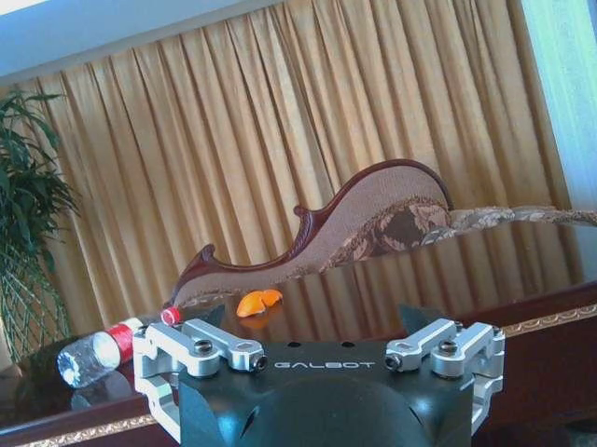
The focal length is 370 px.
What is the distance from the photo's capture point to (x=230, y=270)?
2.073 meters

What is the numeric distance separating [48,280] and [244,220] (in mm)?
1228

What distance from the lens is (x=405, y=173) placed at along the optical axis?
198.1cm

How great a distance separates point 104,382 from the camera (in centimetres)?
52.5

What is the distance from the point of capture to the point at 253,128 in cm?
254.7

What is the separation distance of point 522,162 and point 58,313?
311.5 cm

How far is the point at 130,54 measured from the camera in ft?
8.376

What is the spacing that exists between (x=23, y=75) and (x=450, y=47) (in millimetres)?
2960

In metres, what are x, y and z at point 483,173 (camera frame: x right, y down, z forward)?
(1.307, -0.360, 2.511)

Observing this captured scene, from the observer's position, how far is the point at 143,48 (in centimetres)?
254.8

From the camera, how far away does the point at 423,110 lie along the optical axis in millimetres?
2517

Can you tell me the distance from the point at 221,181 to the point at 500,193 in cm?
191.9

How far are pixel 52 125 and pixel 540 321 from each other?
10.132 feet

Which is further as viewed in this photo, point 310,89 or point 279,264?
point 310,89

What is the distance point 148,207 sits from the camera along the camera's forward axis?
8.617ft

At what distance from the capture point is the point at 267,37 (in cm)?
248.6

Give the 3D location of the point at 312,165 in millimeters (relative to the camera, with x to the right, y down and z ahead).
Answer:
(125, -414, 2502)

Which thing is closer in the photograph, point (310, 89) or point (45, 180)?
point (45, 180)

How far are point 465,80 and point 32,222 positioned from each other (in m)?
2.801

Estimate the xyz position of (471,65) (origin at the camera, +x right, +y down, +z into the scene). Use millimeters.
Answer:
(1205, -1093, 2469)
